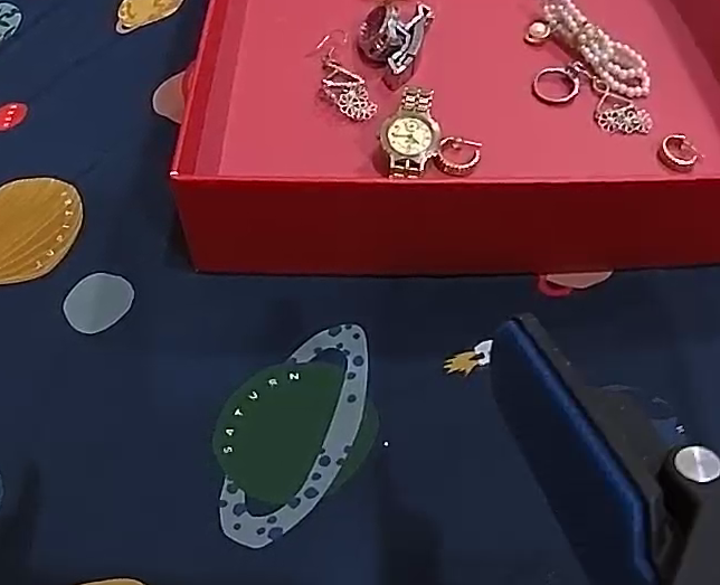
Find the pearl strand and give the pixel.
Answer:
(596,48)

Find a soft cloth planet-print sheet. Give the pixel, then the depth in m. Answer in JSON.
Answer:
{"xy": [119, 412], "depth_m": 0.201}

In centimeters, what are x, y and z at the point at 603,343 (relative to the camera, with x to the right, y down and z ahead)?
(8.1, 2.0, 21.9)

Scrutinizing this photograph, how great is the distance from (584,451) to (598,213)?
0.132 m

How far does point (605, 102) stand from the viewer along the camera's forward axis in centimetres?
28.0

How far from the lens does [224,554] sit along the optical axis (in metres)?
0.181

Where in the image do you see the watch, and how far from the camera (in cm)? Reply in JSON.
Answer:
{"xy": [411, 132], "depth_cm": 24.7}

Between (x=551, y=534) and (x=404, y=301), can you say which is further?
(x=404, y=301)

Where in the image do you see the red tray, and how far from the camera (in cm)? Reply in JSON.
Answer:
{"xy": [510, 227], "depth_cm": 20.8}

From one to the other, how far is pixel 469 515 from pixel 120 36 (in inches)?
10.26

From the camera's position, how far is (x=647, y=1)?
323 mm

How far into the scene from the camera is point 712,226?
0.214 metres

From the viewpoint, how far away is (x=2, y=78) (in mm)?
283

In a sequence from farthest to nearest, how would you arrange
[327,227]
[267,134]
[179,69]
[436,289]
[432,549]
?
1. [179,69]
2. [267,134]
3. [436,289]
4. [327,227]
5. [432,549]

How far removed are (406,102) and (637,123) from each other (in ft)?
0.338

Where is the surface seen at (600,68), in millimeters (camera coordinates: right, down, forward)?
(111, -93, 284)

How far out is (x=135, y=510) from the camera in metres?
0.185

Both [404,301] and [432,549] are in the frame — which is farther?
[404,301]

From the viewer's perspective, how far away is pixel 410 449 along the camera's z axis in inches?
7.88

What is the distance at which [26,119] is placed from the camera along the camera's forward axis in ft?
0.877

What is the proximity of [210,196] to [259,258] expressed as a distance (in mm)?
34
